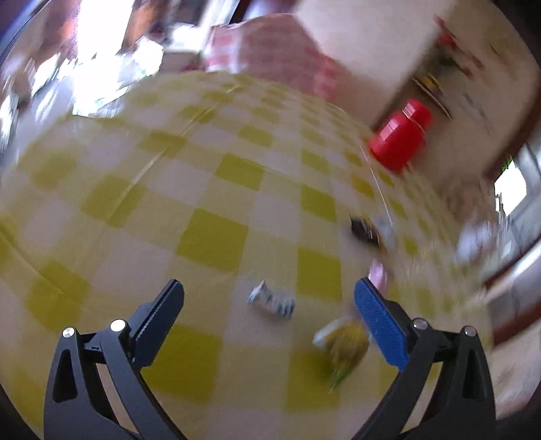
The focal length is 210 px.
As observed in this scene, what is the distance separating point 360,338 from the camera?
0.139 m

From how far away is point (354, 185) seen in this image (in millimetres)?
367

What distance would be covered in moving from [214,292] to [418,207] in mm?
566

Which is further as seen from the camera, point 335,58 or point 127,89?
point 335,58

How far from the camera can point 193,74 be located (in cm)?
43.8

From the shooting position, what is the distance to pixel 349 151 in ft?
1.545

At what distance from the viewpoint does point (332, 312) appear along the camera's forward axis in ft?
0.613

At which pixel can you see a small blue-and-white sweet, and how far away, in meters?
(270,301), 0.160 meters

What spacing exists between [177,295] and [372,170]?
1.672ft

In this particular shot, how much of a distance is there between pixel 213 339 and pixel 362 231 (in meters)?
0.217

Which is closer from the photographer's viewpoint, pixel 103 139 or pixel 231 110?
pixel 103 139

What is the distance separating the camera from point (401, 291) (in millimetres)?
246

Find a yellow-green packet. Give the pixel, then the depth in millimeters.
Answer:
(345,342), 138 millimeters

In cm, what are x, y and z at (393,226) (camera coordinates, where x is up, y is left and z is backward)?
(-0.7, -23.2, -34.3)

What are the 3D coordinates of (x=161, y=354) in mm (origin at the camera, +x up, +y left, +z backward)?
(-92, 76, -110)

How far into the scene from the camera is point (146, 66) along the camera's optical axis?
2.113 meters

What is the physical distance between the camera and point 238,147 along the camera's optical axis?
0.290 meters

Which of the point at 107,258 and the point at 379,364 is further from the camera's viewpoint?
the point at 379,364

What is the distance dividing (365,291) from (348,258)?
15.0 cm
